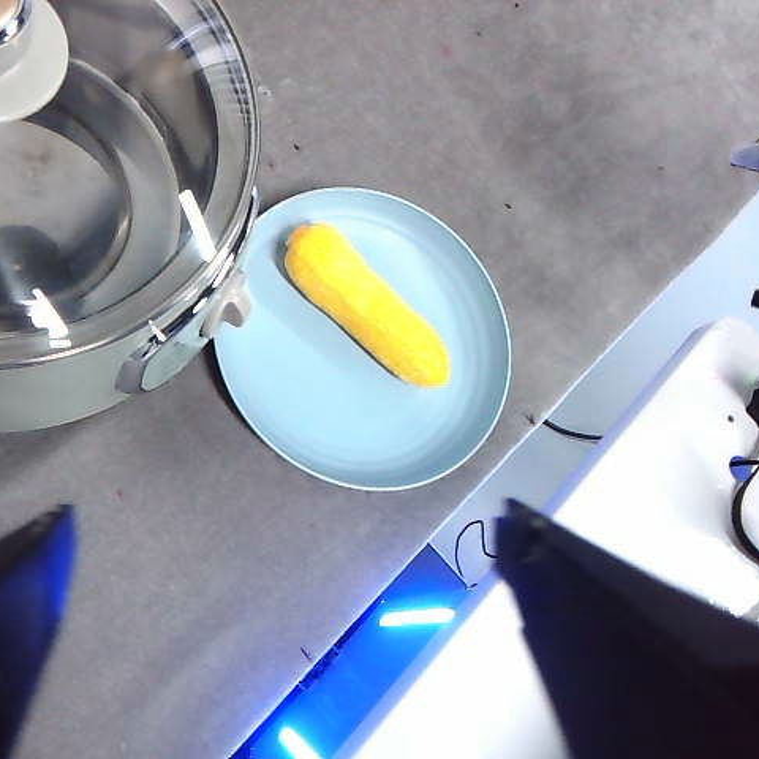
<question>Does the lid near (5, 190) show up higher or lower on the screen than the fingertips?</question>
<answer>higher</answer>
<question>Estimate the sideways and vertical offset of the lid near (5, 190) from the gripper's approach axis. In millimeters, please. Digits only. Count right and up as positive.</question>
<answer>(-140, 35)</answer>
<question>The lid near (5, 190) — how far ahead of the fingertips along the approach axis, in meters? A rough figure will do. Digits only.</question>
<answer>0.25</answer>
